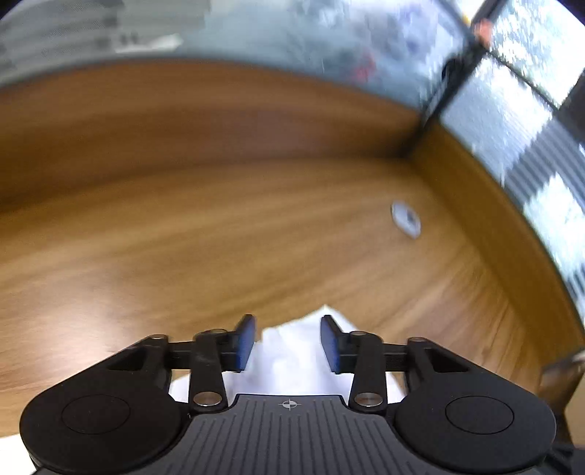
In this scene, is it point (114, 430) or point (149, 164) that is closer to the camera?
point (114, 430)

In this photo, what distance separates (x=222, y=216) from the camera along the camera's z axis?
27.3cm

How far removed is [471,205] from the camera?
0.448 m

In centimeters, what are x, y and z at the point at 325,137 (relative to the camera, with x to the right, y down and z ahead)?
(4.8, -16.0, 37.3)

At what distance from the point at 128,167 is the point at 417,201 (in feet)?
1.502

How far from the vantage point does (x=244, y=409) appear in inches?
2.18

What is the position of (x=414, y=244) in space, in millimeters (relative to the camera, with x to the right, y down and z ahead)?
(182, -5, 381)

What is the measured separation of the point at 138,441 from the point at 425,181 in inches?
23.44

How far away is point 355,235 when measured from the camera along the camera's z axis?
33.8 centimetres

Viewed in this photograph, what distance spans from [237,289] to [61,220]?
0.189 metres

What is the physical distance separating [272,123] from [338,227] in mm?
150

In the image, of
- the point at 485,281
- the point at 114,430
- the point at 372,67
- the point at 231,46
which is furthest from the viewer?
the point at 485,281

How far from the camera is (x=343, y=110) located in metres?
0.342

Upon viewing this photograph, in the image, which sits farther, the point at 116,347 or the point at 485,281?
the point at 485,281

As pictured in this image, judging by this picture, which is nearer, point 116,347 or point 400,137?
point 116,347

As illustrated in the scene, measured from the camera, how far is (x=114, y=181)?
9.51 inches

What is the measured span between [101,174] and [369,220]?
0.339m

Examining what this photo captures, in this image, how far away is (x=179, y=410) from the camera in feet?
0.170

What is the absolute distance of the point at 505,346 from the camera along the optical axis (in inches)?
13.08

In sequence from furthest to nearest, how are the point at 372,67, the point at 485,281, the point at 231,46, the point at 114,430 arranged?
the point at 485,281
the point at 372,67
the point at 231,46
the point at 114,430

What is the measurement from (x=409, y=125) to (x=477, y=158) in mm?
148

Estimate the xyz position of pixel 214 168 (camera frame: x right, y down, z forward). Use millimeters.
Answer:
(-92, -93, 305)

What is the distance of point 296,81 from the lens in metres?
0.270
